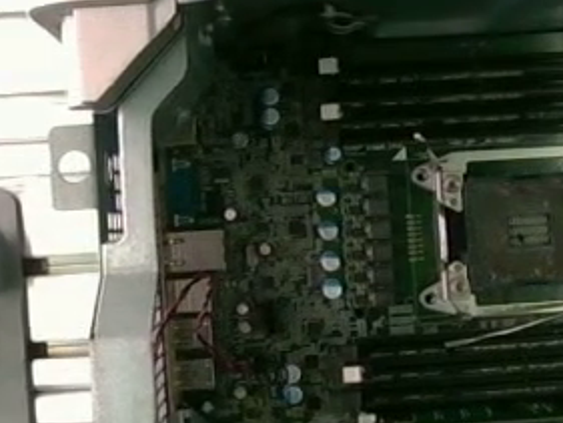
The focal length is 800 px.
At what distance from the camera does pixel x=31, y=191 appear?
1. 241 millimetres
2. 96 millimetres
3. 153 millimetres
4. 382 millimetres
4

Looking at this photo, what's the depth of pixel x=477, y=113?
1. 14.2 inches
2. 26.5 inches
1

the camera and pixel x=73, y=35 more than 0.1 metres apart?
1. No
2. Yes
2

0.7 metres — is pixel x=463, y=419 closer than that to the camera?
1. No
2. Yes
2

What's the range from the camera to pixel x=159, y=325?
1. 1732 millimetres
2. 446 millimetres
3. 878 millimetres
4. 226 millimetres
4

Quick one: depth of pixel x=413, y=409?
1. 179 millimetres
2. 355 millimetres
2

